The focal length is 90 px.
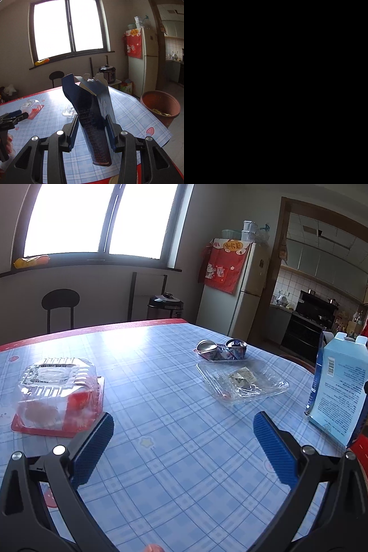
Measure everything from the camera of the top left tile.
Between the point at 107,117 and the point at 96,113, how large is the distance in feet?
0.059

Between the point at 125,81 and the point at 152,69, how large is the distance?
24.90 inches

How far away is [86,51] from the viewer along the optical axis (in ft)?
4.980

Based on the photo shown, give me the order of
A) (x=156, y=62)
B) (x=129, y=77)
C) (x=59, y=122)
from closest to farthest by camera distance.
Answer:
(x=59, y=122) < (x=156, y=62) < (x=129, y=77)

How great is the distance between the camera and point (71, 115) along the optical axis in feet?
1.101

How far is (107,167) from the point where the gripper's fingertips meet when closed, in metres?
0.143

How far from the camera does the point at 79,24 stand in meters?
1.266

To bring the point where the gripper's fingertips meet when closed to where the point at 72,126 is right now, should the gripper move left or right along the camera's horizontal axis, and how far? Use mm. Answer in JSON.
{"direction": "left", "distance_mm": 21}

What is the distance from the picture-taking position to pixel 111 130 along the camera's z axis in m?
0.078

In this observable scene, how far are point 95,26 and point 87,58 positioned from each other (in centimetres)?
75.1

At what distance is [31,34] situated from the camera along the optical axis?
970 mm

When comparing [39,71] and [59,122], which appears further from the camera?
[39,71]

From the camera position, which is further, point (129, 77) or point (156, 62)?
point (129, 77)

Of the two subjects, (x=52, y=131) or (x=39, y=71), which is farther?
(x=39, y=71)

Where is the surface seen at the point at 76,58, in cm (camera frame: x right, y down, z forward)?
(-25.6, -57.0, 138.8)

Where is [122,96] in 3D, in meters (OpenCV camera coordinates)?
(0.130, 0.021, 0.361)

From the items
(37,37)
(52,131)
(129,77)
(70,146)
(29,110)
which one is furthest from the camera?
(129,77)

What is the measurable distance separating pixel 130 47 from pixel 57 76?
1410 mm

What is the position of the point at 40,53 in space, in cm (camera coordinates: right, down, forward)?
(-89.3, -66.7, 121.3)

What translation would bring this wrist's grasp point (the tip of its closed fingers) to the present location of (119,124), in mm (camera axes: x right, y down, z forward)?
(90, 66, 137)

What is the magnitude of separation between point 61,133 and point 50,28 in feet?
5.595

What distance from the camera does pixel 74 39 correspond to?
1.347 m

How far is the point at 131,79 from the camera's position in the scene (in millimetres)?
1690

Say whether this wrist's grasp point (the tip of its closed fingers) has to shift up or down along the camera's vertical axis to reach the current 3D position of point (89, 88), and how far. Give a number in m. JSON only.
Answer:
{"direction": "up", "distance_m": 0.043}

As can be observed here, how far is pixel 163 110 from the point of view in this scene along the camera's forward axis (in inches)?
17.08

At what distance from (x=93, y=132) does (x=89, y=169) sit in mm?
150

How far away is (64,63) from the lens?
4.392ft
